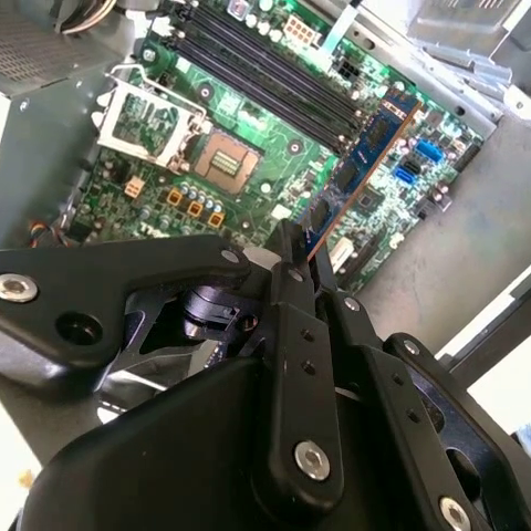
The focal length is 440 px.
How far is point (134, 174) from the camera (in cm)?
33.9
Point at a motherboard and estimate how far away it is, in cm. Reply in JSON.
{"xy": [237, 121], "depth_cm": 31.9}
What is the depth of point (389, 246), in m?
0.372
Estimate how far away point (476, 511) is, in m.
0.067
